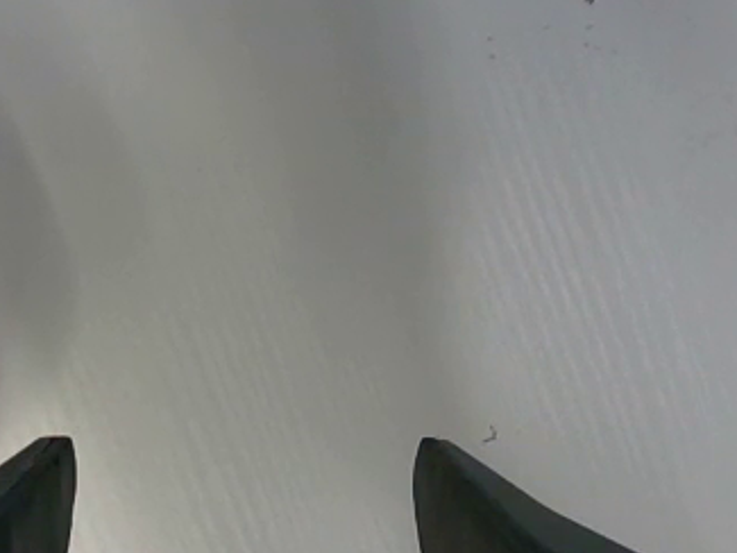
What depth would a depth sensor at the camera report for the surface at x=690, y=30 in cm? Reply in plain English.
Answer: The z-distance from the camera to the surface at x=690, y=30 is 24.8 cm.
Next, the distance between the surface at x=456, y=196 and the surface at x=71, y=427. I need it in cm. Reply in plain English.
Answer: The surface at x=456, y=196 and the surface at x=71, y=427 sit about 12.8 cm from each other.
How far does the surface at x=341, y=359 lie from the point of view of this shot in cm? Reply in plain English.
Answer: Measured from the camera, the surface at x=341, y=359 is 25.3 cm away.
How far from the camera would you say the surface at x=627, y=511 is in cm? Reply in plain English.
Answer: The distance from the camera to the surface at x=627, y=511 is 26.7 cm.
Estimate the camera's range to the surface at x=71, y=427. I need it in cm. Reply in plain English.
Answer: Relative to the camera, the surface at x=71, y=427 sits at a depth of 24.9 cm.
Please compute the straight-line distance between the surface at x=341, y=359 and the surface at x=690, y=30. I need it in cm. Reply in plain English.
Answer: Straight-line distance, the surface at x=341, y=359 to the surface at x=690, y=30: 12.6 cm.
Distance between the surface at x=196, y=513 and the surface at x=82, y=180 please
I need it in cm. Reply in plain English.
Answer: In the real scene, the surface at x=196, y=513 and the surface at x=82, y=180 are separated by 10.2 cm, point to point.
